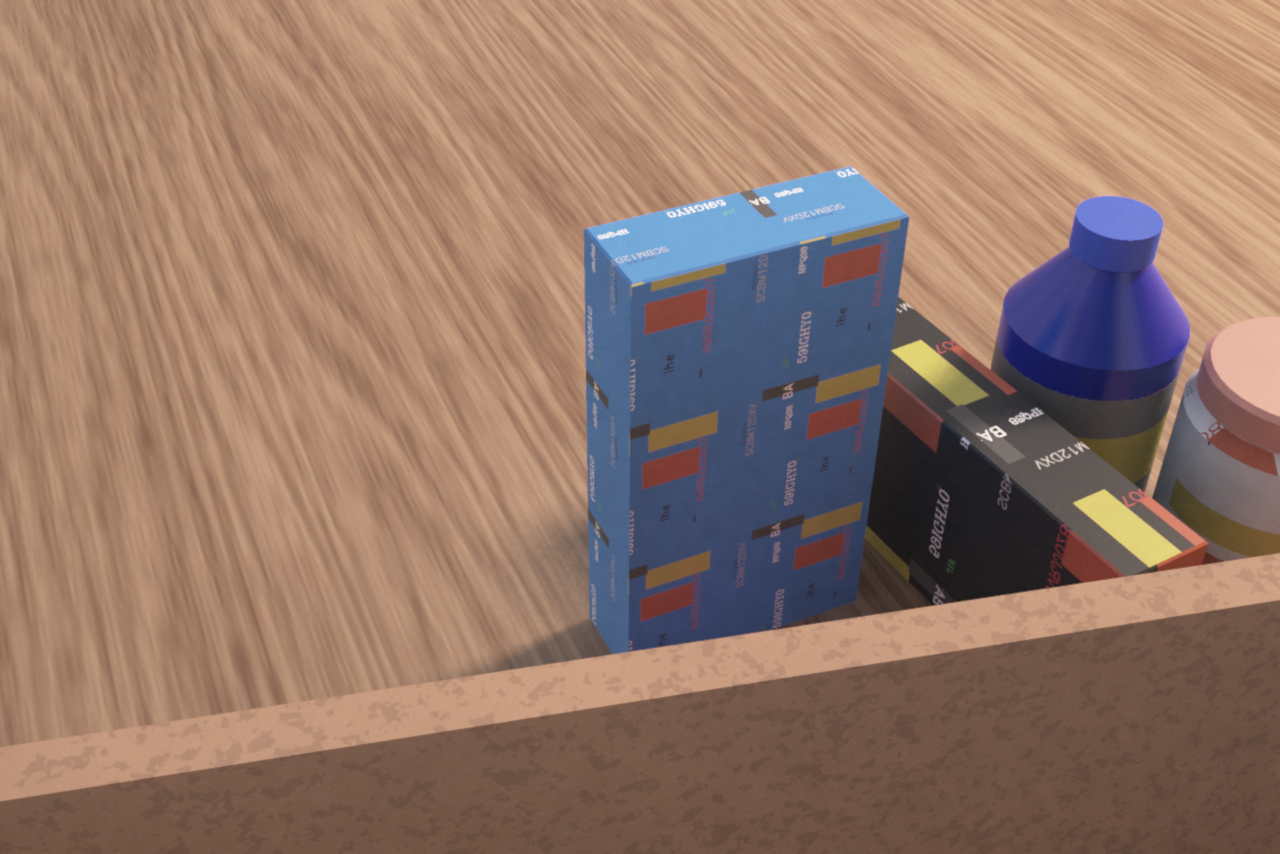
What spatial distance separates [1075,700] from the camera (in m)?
0.349

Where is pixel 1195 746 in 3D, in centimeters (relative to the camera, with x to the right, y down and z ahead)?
(13.5, 7.8, 37.1)

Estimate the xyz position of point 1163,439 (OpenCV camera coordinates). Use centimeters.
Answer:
(22.6, 0.5, 65.6)

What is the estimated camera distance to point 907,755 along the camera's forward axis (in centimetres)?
34.8

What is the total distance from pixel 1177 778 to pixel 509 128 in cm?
59.3

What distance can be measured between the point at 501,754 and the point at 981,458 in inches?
10.01

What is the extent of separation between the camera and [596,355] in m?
0.483

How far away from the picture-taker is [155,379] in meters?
0.682

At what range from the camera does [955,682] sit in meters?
0.335

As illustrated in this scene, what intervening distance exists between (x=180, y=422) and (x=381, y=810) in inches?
14.79

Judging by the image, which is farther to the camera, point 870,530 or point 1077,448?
point 870,530

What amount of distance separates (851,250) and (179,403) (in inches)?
13.25

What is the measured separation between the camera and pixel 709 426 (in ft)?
1.597

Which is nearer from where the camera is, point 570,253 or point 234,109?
point 570,253

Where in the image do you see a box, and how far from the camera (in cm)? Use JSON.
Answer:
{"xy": [735, 406], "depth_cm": 48.7}

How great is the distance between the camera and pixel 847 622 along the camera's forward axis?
1.098 ft

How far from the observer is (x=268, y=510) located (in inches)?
24.18

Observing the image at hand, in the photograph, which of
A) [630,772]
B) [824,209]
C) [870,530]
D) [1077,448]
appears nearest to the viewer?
[630,772]
